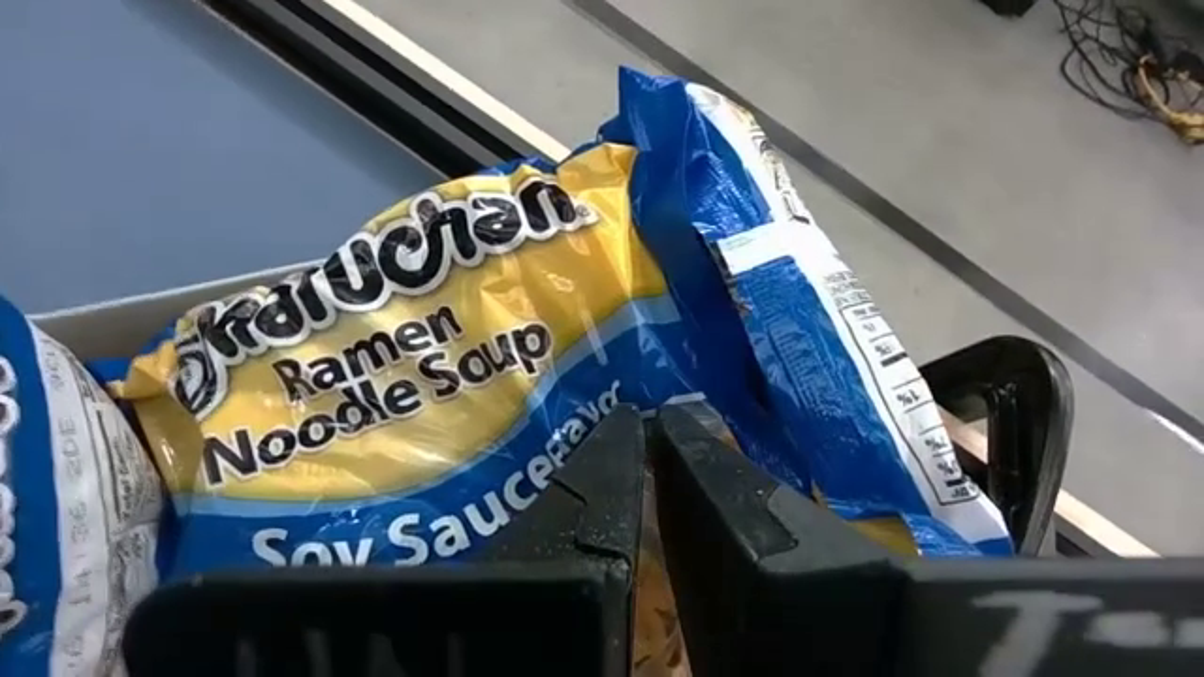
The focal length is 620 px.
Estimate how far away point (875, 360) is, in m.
0.105
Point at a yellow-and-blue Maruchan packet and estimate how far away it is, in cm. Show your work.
Pixel: (369, 397)
Opposite edges: (157, 461), (672, 301)
Apparent size = sqrt((672 - 157)^2 + (461 - 301)^2) = 539 px
True size: about 9.8 cm
Depth = focal length * true size / apparent size = 620 * 9.8 / 539 = 11.3 cm
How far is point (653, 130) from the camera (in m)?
0.120
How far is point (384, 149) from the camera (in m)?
0.218
